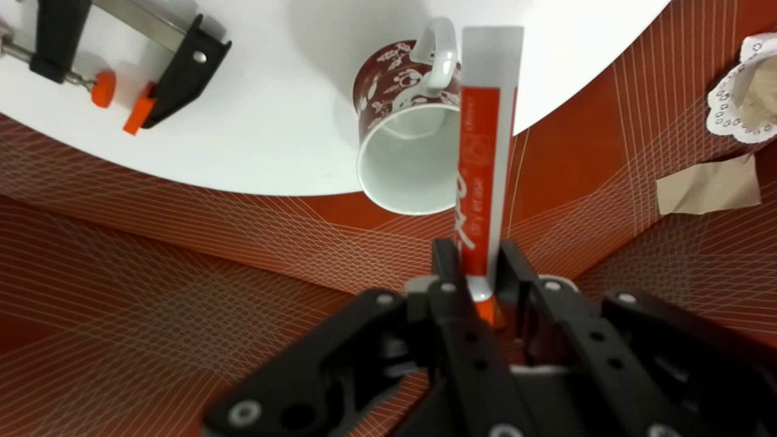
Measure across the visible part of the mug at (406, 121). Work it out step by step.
True size ~ 12.4 cm
Edge pixels: (406, 40), (406, 214)
Size in the image = 214 - 40 = 174 px
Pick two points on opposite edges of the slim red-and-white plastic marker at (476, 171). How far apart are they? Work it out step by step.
True size ~ 1.4 cm
Edge pixels: (458, 170), (506, 175)
Size in the image = sqrt((506 - 458)**2 + (175 - 170)**2) = 48 px
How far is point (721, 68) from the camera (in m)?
0.696
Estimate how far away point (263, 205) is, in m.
0.821
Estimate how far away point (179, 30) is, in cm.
29.8
